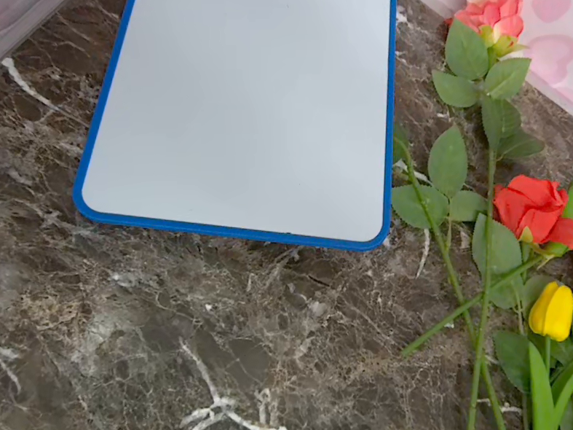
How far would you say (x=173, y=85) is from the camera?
1.282 ft

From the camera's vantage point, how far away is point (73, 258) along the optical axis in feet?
1.110

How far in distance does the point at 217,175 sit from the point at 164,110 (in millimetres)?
65

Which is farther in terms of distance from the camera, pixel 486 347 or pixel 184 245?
pixel 486 347

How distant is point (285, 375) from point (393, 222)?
0.488 feet

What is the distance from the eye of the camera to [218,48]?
0.402m

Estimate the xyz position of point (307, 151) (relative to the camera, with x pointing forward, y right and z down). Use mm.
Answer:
(363, 18, -42)

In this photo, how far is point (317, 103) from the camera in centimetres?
38.1

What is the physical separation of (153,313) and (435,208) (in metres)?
0.229

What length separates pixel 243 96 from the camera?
0.383 metres

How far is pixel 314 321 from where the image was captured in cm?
35.7

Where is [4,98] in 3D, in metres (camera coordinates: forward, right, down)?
(0.368, -0.181, -0.071)

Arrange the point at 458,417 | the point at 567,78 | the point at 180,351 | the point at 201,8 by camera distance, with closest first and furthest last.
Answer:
the point at 180,351, the point at 458,417, the point at 201,8, the point at 567,78

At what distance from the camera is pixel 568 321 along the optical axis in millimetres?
368

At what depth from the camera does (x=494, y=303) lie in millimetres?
395

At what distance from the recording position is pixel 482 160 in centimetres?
45.4

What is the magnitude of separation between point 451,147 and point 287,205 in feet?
0.550

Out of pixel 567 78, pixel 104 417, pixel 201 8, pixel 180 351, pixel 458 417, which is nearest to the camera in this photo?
pixel 104 417

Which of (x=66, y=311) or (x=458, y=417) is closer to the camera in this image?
(x=66, y=311)

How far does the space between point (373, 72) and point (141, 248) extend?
0.704 ft

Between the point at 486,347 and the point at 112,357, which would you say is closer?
the point at 112,357

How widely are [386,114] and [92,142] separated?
0.209m

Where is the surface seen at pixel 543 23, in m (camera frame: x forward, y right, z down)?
(0.499, 0.279, -0.194)
